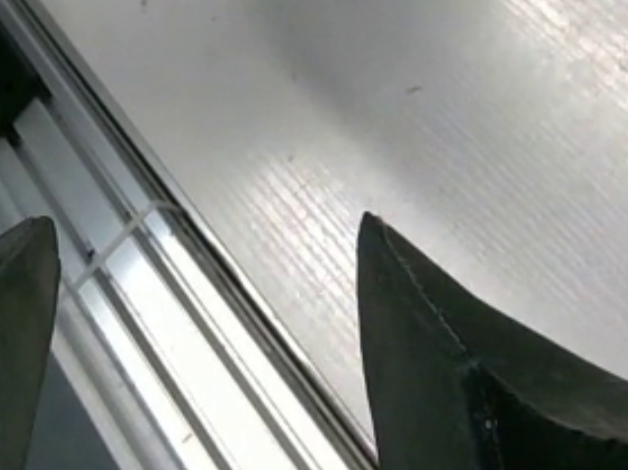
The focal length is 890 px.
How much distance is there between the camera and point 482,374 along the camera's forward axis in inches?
3.42

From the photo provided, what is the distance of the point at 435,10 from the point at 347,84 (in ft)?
0.161

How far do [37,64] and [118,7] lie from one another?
0.189 ft

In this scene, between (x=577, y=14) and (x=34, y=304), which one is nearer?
(x=34, y=304)

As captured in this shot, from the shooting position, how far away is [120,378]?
41.3 cm

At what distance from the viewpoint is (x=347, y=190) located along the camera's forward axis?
380 mm

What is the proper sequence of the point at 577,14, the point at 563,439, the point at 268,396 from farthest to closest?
the point at 268,396
the point at 577,14
the point at 563,439

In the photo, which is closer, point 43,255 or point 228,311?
point 43,255

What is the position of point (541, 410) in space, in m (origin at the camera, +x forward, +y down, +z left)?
(0.075, 0.014, -0.018)

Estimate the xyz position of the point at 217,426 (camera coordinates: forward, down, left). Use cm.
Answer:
(38.7, 8.1, 4.2)

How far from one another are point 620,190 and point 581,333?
5.4 cm

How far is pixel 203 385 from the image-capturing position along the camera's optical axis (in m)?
0.393

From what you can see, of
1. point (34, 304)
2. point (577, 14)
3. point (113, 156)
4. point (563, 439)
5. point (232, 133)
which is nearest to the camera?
point (563, 439)

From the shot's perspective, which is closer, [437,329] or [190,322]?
[437,329]

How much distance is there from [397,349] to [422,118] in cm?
26.7

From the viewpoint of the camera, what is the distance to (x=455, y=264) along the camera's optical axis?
0.354 m

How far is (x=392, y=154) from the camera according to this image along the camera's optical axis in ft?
1.226

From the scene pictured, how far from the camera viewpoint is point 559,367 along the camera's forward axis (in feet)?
0.297

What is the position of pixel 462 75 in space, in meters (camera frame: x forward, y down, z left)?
(0.366, -0.066, -0.061)

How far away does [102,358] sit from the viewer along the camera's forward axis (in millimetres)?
419

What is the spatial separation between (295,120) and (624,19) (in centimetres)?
14.2

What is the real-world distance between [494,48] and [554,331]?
0.114 m

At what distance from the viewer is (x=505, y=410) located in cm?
7.7
